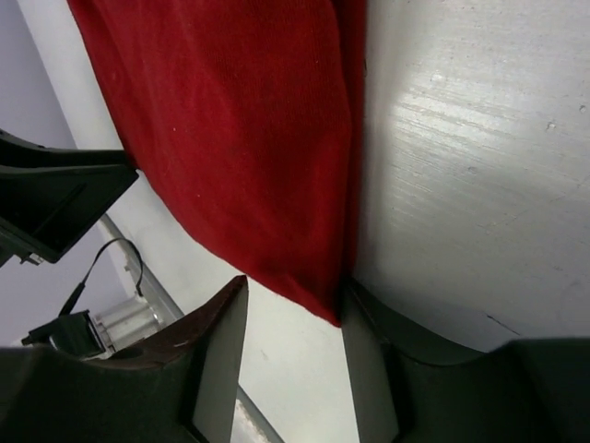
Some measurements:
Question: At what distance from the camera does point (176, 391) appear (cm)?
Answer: I'd say 5.9 cm.

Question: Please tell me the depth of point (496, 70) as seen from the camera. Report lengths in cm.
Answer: Roughly 8.0 cm.

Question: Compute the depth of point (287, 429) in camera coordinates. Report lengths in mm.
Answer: About 319 mm.

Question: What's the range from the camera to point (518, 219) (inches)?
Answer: About 3.5 in from the camera.

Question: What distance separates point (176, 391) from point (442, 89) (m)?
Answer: About 0.090 m apart.

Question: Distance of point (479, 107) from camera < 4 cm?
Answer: No.

